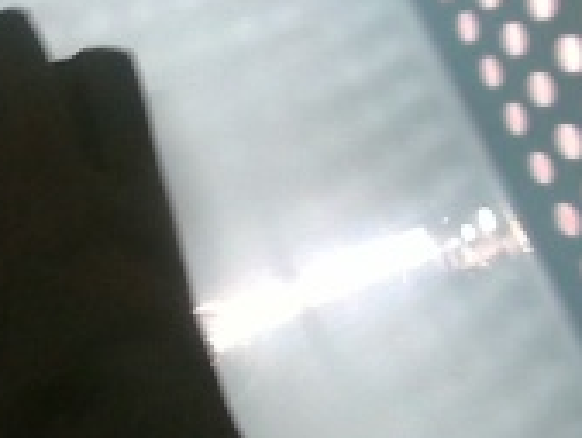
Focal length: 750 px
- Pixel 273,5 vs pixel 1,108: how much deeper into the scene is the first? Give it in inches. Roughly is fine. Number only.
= 2
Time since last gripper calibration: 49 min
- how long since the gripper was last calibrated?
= 49 min
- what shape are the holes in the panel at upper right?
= oval
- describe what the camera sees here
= A blurry close-up of a shiny pale surface with a bright glare streak, a dark shape on the left and a teal panel with holes at upper right.
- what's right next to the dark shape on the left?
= a shiny pale surface
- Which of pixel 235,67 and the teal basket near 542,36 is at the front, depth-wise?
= teal basket near 542,36
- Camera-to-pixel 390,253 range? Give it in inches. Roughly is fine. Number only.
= 8
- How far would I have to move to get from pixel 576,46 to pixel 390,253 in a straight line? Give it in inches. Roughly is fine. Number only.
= 3
